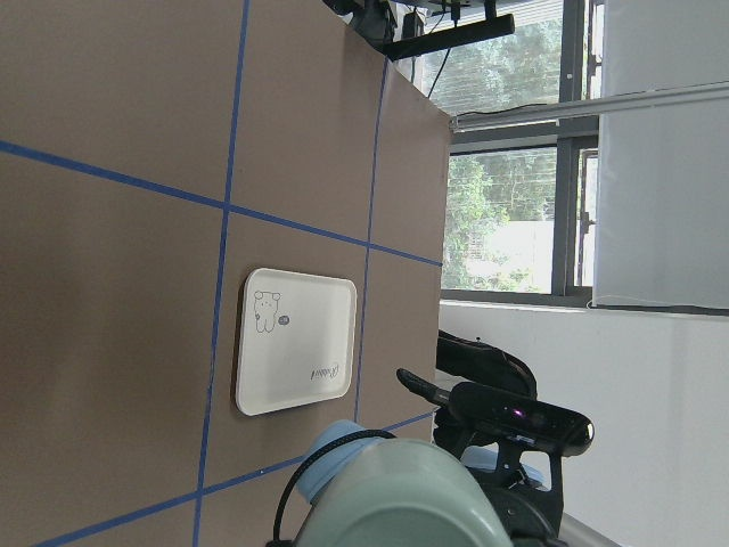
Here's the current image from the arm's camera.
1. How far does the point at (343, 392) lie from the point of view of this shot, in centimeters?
Its depth is about 101.7cm.
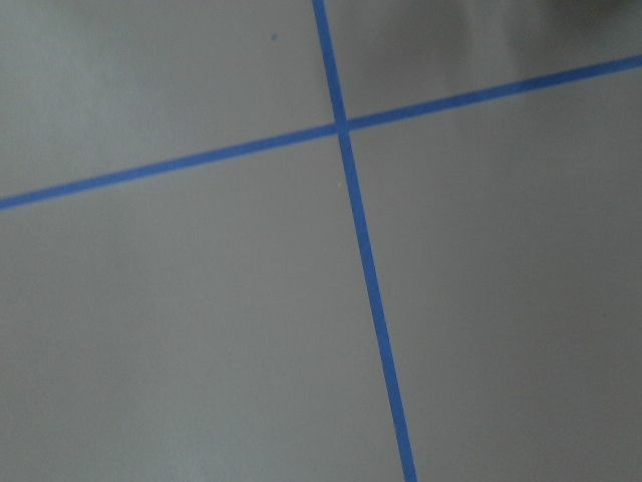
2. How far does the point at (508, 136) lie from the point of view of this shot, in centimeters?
Its depth is about 38.8cm.
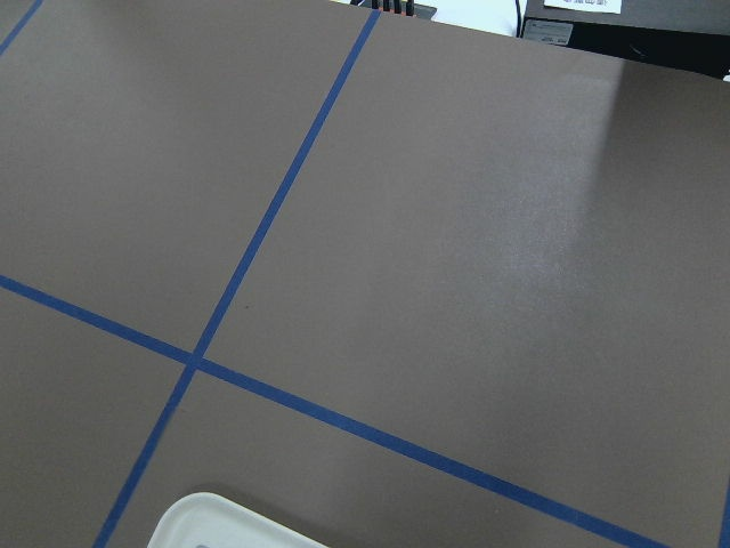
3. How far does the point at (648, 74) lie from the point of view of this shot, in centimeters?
Its depth is about 48.5cm.
